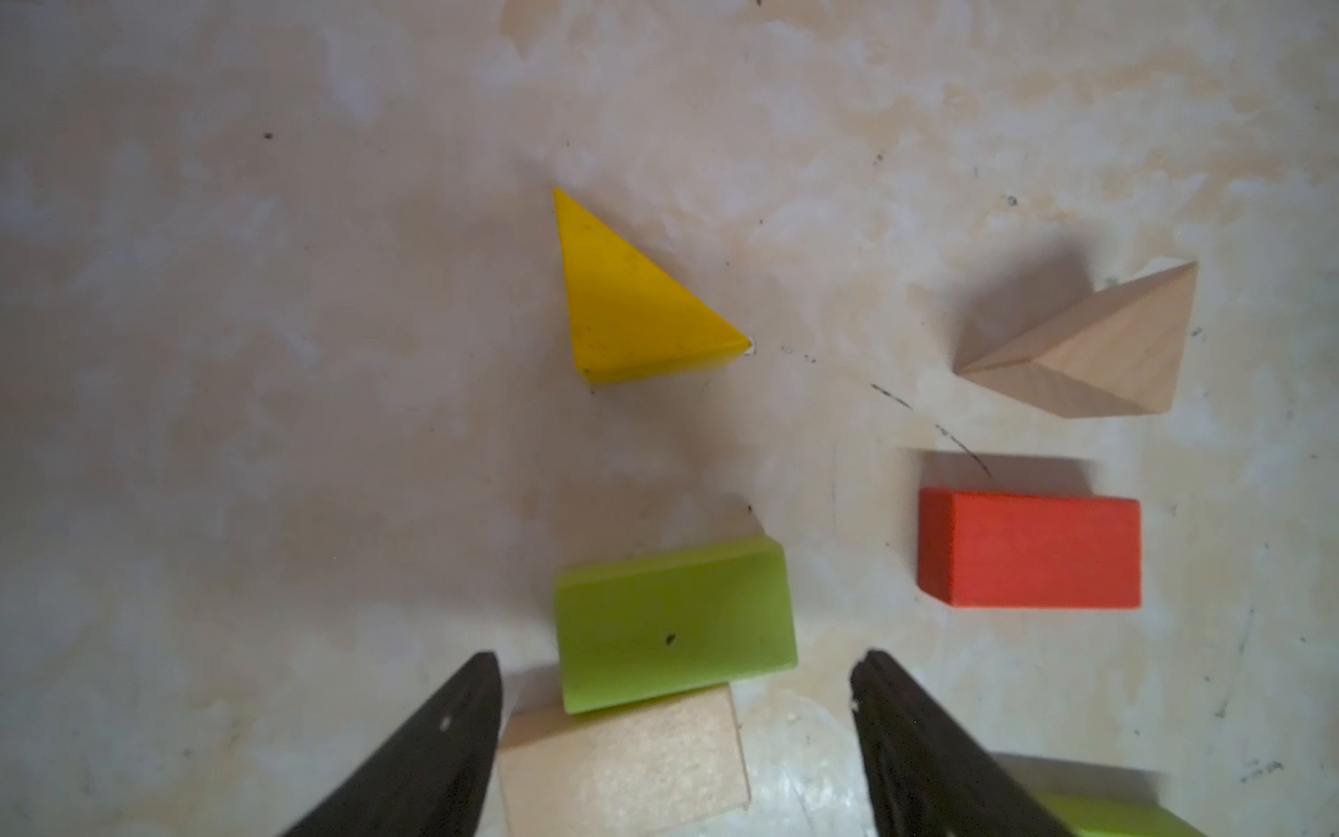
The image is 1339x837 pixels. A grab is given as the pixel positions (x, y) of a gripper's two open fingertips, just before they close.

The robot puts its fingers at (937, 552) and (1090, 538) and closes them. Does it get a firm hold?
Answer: No

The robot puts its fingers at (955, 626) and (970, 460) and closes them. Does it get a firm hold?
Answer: Yes

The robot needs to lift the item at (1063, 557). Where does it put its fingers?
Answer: [[1014, 637], [1017, 455]]

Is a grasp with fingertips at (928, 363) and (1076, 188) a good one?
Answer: No

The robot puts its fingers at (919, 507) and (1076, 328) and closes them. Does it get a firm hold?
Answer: No

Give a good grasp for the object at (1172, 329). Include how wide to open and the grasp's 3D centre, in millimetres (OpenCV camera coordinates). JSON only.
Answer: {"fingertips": [[1027, 288], [1103, 449]], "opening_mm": 51, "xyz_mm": [118, -13, 143]}

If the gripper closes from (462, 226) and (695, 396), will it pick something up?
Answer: No

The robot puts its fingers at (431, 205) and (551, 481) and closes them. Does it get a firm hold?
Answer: No

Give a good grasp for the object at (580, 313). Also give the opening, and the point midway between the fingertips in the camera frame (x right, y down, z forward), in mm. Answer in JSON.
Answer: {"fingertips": [[563, 420], [674, 261]], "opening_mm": 51, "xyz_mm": [-15, -19, 129]}

